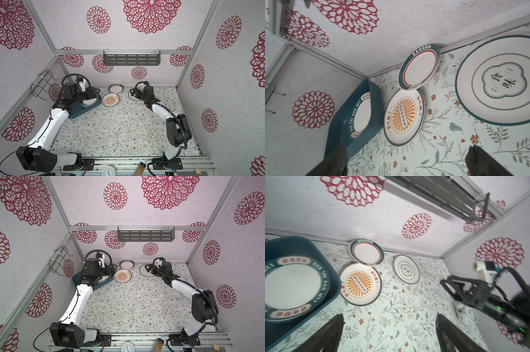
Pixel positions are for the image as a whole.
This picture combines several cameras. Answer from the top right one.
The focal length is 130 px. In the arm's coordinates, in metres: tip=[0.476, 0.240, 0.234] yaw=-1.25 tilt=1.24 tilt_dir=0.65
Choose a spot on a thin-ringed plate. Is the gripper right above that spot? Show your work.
Thin-ringed plate: pixel (512, 80)
Where the gripper would land: (492, 168)
Gap right in the picture ~ 0.086 m
Gap up in the picture ~ 0.133 m
Picture right, in the arm's axes = (cos(yaw), sin(yaw)) = (cos(-1.25), sin(-1.25)) = (0.315, -0.949)
Picture up, in the arm's axes = (-sin(yaw), cos(yaw)) = (0.949, 0.315)
Move = gap right * picture right + gap up * picture up = 0.086 * (0.315, -0.949) + 0.133 * (0.949, 0.315) = (0.153, -0.040) m
Goal = tip + move = (0.476, 0.240) + (0.153, -0.040) = (0.629, 0.200) m
Distance to move = sqrt(0.153**2 + (-0.040)**2) = 0.158 m
Lined up (within 0.02 m)? 0.158 >= 0.02, so no
